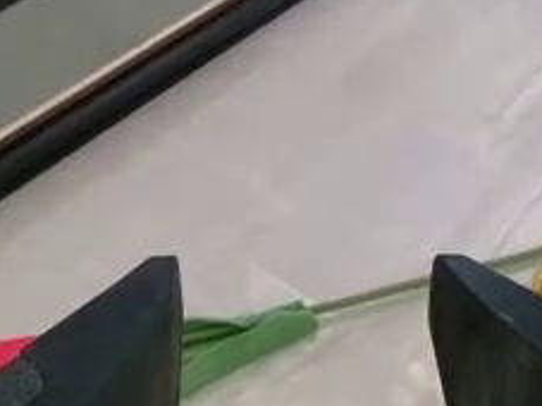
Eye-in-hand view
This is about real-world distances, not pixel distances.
Question: How far from point (122, 228) is point (280, 357)?
Answer: about 0.104m

Question: I want the one farther from the camera, point (481, 325) or point (280, 357).
Answer: point (280, 357)

Question: How far does the camera sit from point (53, 357)?
Answer: about 0.075m

Question: Tell me how far into the scene point (122, 228) sits, measured from the camera.
Answer: about 0.382m

Question: Let me know the depth of point (316, 175).
Answer: about 0.410m

Question: What is the depth value of point (204, 177)?
Answer: about 0.406m

